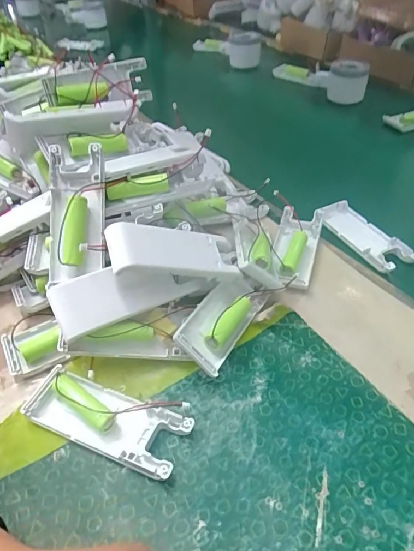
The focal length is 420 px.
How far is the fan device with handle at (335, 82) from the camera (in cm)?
69.5
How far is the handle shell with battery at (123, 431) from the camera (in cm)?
26.4
